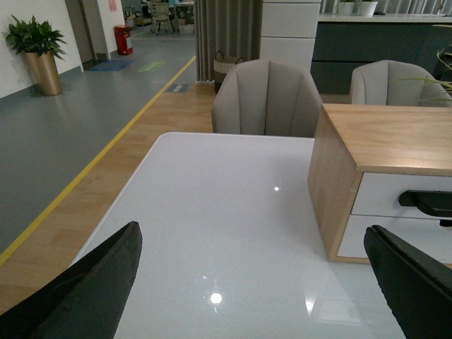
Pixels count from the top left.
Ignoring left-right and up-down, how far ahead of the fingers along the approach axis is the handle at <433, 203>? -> approximately 24.1 cm
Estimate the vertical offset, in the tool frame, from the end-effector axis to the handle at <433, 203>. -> down 16.2 cm
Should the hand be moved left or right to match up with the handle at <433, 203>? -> right
